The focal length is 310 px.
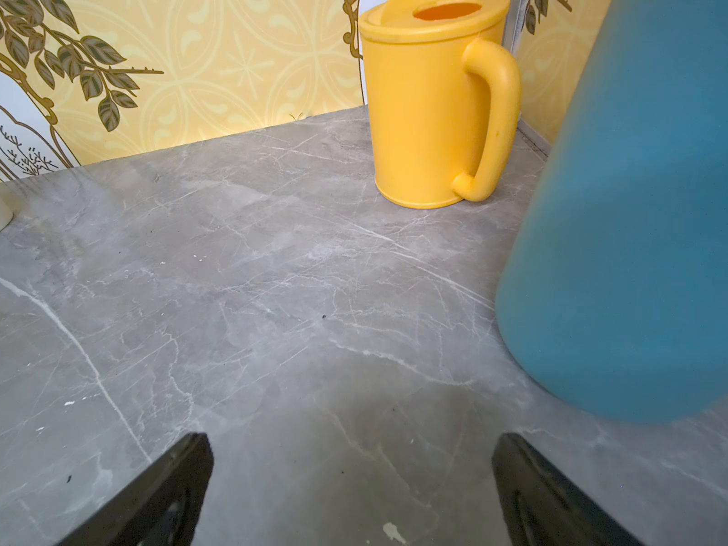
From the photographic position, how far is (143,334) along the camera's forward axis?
211 millimetres

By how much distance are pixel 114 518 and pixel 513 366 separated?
177 mm

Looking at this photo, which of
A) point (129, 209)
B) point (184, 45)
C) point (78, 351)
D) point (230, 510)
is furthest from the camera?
point (184, 45)

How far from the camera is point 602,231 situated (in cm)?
10.6

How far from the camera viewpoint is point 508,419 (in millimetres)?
159

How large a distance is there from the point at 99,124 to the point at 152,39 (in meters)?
0.133

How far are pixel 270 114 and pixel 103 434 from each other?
1.271 feet

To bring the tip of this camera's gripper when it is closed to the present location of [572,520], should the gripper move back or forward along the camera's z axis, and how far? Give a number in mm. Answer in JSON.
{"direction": "back", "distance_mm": 28}

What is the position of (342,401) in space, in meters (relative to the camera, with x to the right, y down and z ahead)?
(-0.012, 0.067, 0.171)

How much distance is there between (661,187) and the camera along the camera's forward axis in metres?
0.088

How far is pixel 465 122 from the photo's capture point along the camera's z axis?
0.214 metres

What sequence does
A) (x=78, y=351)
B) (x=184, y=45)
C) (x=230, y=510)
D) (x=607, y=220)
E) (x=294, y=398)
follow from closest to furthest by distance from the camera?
(x=607, y=220)
(x=230, y=510)
(x=294, y=398)
(x=78, y=351)
(x=184, y=45)

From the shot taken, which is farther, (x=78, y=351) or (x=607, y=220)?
(x=78, y=351)

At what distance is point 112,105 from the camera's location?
376 millimetres

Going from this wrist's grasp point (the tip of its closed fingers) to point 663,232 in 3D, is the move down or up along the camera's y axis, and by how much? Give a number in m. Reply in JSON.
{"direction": "up", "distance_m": 0.062}

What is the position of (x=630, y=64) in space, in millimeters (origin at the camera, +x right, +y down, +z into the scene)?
(69, -51, 85)

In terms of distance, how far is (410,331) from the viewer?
19.4 cm

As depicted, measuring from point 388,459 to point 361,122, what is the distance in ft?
1.145

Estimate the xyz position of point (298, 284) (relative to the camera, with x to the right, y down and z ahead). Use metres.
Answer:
(-0.049, 0.008, 0.226)

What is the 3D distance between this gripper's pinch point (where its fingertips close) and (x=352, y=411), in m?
0.075

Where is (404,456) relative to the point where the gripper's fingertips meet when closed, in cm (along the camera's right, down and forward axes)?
(2.5, 3.3, 5.7)

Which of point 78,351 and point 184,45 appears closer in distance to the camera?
point 78,351

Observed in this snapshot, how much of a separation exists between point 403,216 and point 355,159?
0.106 metres

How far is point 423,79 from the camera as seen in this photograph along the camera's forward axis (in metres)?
0.193

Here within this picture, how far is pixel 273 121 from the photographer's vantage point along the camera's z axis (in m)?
0.426

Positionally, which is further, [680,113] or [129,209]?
[129,209]

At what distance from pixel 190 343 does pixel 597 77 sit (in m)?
0.238
